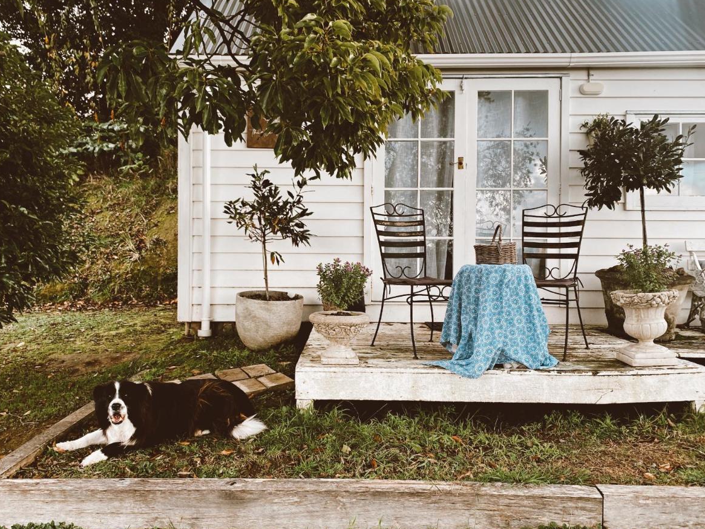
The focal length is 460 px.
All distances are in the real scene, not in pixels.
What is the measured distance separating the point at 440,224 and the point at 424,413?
223 cm

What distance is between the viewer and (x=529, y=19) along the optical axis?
200 inches

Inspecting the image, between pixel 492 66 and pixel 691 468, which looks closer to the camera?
pixel 691 468

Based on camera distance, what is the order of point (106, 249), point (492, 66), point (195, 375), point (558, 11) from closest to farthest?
point (195, 375) < point (492, 66) < point (558, 11) < point (106, 249)

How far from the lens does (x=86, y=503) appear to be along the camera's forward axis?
6.39 feet

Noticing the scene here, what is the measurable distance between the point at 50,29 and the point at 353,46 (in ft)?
25.0

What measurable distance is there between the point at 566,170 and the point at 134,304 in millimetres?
6229

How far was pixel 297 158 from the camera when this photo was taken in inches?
89.6

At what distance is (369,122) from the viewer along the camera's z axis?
90.7 inches

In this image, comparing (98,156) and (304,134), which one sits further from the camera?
(98,156)

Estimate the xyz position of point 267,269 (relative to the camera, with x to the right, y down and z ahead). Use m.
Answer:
(-0.85, 0.05, 4.60)

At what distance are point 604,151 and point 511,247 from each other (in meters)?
1.84

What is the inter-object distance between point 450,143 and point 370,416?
285 cm

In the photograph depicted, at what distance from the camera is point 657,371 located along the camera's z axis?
2.73 metres

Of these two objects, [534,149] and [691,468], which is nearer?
[691,468]

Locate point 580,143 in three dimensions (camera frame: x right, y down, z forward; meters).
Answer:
(2.23, -1.18, 4.51)

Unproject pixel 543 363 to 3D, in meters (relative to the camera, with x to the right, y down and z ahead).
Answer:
(1.17, 0.61, 2.82)

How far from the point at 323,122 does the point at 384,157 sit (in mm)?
2799

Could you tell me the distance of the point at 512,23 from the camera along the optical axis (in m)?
4.98

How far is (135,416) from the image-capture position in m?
2.34

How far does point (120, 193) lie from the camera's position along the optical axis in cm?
864

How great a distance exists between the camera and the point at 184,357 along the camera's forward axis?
4.20 meters

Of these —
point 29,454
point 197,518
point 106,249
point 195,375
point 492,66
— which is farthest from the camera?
point 106,249
